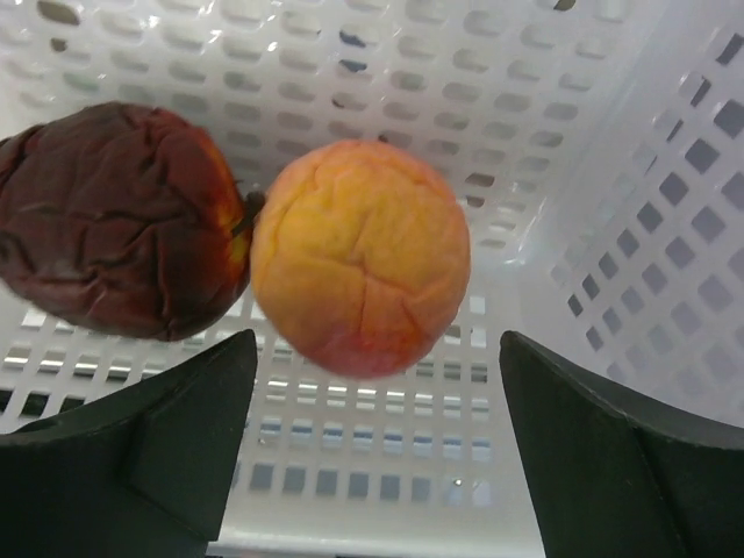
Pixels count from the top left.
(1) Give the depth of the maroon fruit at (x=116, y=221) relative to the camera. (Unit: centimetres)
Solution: Roughly 10.7 centimetres
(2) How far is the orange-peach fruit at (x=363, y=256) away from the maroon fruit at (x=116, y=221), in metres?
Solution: Roughly 0.059 metres
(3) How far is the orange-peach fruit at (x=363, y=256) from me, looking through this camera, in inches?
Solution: Roughly 4.5 inches
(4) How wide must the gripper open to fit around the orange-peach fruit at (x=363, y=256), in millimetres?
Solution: Roughly 59 millimetres
